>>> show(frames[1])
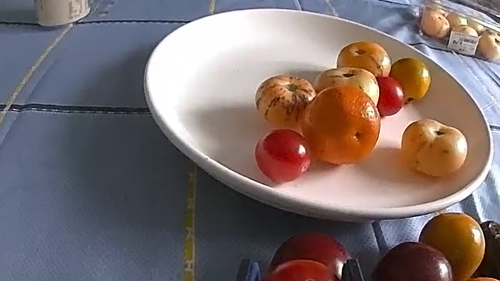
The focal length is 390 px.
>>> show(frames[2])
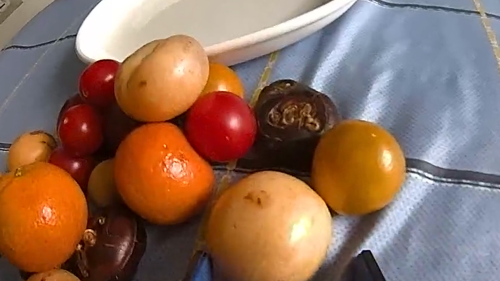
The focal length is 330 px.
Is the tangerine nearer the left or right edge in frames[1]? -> right
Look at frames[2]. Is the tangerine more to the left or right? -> left
